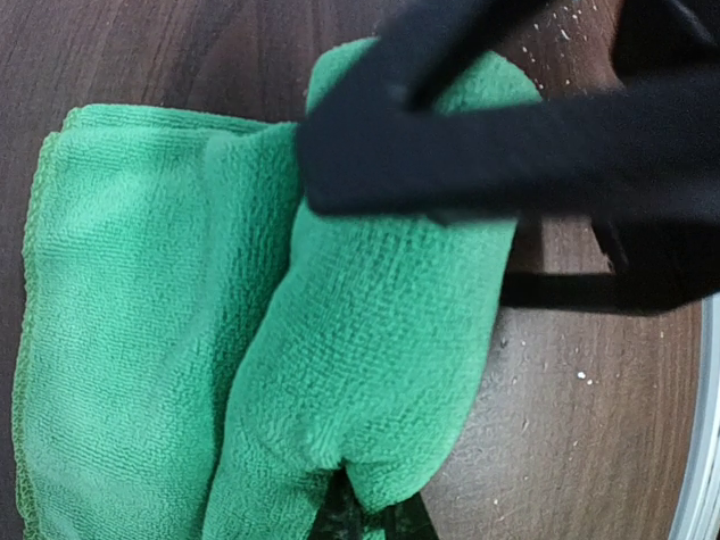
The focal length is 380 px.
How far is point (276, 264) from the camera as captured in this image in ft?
0.307

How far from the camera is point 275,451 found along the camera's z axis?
7.2 cm

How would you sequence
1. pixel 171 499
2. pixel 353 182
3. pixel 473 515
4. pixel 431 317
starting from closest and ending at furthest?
pixel 353 182, pixel 431 317, pixel 171 499, pixel 473 515

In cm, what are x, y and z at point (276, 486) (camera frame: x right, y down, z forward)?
(-1.9, 4.8, 7.5)

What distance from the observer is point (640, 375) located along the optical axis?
15.6 centimetres

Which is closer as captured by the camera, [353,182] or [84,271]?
[353,182]

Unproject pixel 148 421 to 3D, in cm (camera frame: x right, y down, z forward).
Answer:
(-6.0, 4.2, 9.1)

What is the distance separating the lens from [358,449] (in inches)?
2.65

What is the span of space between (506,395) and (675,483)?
0.182 m

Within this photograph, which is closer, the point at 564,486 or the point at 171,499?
the point at 171,499

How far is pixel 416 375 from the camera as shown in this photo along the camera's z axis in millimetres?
67

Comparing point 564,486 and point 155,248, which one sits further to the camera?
point 564,486

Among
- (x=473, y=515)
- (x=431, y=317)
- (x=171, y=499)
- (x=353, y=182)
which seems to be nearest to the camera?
(x=353, y=182)

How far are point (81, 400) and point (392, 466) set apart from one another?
88 mm

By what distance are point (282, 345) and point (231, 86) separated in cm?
9.4

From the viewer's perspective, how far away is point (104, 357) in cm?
9.0

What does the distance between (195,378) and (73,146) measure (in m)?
0.078

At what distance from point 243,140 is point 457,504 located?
0.146 meters

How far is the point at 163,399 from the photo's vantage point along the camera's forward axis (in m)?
0.092

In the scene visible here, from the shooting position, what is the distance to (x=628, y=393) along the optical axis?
153 millimetres

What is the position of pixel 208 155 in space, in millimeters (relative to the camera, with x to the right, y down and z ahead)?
(-43, -33, 100)

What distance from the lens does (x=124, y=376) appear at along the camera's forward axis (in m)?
0.092

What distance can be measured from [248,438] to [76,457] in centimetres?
6.3
